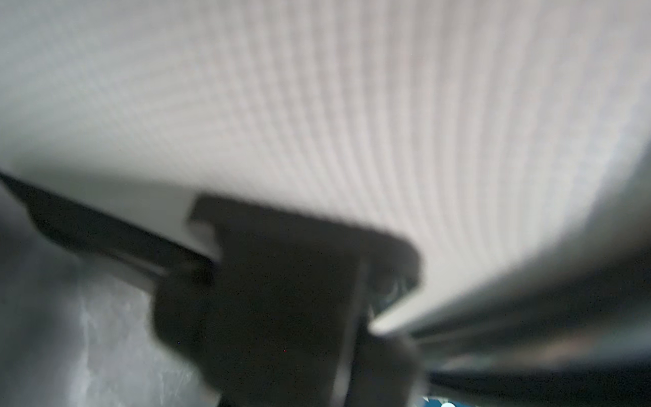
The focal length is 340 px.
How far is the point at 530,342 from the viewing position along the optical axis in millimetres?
60

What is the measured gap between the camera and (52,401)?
8.0cm

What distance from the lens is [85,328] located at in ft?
0.295

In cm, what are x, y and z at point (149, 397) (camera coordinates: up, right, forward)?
(-7.0, -6.9, 12.9)

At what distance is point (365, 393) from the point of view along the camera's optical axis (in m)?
0.051

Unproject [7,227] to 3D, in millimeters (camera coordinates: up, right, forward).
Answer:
(-5, -66, 64)

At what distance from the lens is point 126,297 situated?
0.107m

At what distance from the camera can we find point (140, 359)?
4.70 inches

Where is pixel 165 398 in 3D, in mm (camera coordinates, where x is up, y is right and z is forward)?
(-77, -69, 142)

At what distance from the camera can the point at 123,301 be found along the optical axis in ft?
0.347

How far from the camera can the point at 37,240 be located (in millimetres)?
72

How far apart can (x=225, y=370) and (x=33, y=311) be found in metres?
0.059

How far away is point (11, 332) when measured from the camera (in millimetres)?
67
